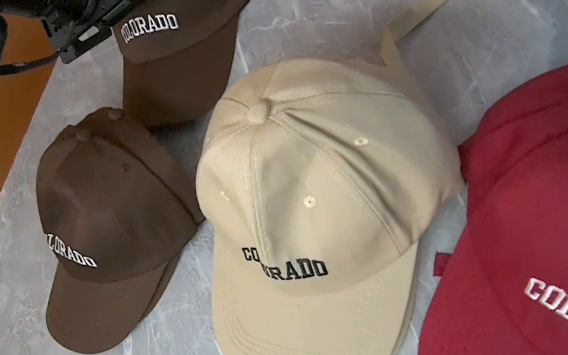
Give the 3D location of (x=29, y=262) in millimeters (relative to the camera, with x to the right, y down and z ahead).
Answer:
(-351, 108, 531)

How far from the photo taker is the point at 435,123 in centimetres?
32.2

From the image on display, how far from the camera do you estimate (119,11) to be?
1.247ft

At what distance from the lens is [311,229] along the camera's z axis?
0.31 m

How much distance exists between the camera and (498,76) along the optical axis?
15.50 inches

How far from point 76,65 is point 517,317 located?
61.0cm

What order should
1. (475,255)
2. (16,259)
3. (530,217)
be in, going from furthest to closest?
(16,259)
(475,255)
(530,217)

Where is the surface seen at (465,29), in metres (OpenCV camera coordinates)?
(0.153, -0.116, 0.418)

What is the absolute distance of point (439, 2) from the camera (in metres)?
0.43

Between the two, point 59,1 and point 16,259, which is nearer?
point 59,1

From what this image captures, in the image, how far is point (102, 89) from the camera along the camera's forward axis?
57.9 centimetres

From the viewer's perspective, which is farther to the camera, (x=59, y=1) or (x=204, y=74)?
(x=204, y=74)

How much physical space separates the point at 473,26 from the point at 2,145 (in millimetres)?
639

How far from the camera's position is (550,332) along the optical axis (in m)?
0.26

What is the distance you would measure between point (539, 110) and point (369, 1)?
0.22 metres

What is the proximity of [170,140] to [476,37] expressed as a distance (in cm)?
31.9

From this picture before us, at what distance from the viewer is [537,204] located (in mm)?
261

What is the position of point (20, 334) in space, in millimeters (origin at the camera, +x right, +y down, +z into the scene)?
(-349, 193, 498)

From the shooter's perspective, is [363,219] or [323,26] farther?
[323,26]

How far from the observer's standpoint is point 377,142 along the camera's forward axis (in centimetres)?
29.9

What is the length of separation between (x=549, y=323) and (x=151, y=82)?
1.413 feet

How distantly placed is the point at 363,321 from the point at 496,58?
232mm

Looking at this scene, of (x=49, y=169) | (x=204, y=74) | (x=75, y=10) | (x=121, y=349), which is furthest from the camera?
(x=204, y=74)
